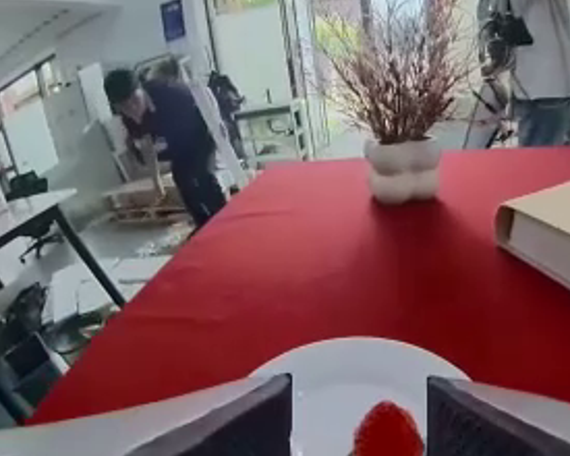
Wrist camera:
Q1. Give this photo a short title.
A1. Gripper above a plate on red cloth

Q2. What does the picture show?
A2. A gripper is held over a white plate with a red strawberry-like object on a red-covered table, with a vase of dried branches, a thick book-like object and people in the background.

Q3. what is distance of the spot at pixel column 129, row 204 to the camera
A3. ~129.0 inches

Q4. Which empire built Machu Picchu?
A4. The Inca Empire

